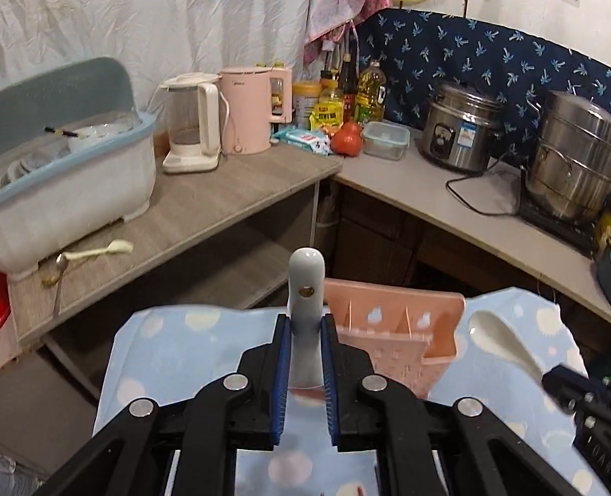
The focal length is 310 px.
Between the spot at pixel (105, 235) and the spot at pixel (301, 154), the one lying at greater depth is the spot at pixel (301, 154).
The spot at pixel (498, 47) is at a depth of 77.2 cm.
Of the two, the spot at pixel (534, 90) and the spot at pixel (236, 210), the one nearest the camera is the spot at pixel (236, 210).
